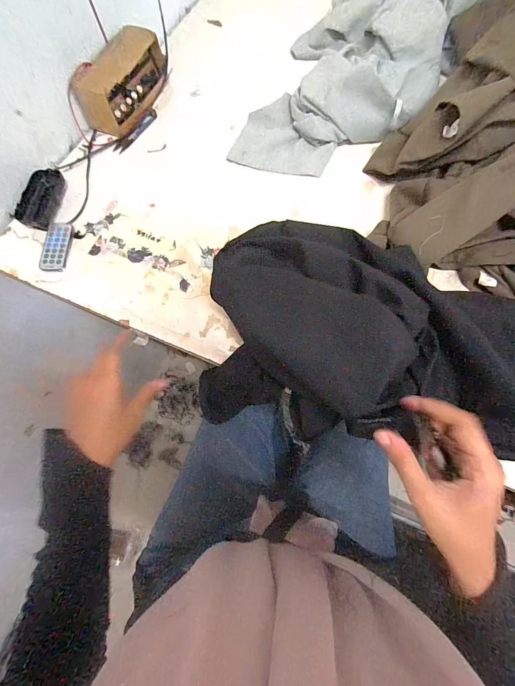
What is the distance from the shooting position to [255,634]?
0.19m

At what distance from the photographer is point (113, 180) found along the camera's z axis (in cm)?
51.4

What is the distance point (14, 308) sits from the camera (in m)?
0.57

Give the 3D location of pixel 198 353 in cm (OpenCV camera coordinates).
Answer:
(-8.2, 1.5, 41.3)

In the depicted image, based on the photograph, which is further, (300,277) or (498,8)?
(498,8)

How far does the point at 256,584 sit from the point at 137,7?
35.12 inches

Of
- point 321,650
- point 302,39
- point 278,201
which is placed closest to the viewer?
point 321,650

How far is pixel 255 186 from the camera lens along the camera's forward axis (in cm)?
50.5

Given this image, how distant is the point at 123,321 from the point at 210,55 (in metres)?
0.58

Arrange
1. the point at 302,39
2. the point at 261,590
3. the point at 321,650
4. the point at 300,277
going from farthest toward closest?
the point at 302,39
the point at 300,277
the point at 261,590
the point at 321,650

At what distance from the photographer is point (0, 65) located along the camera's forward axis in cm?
42.0

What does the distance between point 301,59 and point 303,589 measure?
838 mm

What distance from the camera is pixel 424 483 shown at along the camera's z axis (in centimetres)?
23.8

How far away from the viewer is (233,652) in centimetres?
17.5

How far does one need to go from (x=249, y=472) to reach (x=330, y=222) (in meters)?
0.44

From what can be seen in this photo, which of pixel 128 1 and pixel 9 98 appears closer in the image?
pixel 9 98

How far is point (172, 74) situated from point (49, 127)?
0.26 meters

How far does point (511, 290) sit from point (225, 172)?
1.525 ft

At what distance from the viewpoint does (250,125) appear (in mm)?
535

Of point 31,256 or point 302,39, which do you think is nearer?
point 31,256

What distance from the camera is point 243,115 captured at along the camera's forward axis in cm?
54.2

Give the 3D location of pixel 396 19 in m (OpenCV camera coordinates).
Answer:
(0.242, -0.564, 0.518)

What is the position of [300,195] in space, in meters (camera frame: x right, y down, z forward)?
(0.071, -0.246, 0.494)
